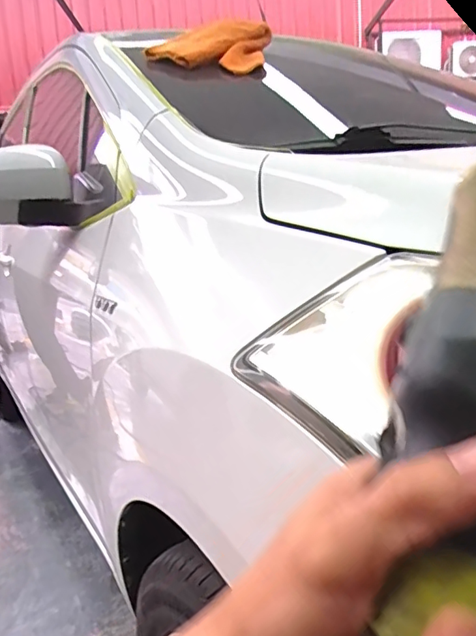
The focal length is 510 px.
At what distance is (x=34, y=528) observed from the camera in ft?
5.746

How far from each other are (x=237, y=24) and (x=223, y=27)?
29mm

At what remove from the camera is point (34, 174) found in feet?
3.320

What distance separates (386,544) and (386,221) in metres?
0.339

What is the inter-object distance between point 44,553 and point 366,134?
1.594 meters

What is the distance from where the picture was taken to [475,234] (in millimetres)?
208

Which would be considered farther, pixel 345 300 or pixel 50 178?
pixel 50 178

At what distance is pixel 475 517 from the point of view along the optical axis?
158mm

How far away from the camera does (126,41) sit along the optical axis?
1.227 meters

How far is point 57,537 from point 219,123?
4.601 ft

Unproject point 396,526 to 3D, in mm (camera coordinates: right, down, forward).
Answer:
(51, 66, 162)

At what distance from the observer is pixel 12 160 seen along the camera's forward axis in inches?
38.34

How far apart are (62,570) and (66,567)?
13mm

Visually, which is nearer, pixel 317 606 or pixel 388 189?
pixel 317 606

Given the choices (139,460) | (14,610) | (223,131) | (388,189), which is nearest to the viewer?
(388,189)

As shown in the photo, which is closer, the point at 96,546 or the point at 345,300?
the point at 345,300

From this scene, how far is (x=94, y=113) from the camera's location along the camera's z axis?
1.085 metres

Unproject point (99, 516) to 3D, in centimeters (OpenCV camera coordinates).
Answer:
(-57.4, 82.0, 210.7)

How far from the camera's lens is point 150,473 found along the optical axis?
2.139 m

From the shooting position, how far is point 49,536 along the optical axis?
1710mm

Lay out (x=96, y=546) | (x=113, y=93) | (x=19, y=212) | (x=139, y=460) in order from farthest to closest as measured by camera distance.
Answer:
(x=139, y=460) → (x=96, y=546) → (x=19, y=212) → (x=113, y=93)

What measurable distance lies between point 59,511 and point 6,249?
90.7 centimetres

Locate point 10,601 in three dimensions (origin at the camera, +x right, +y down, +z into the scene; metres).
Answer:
(-0.661, 0.822, 1.478)
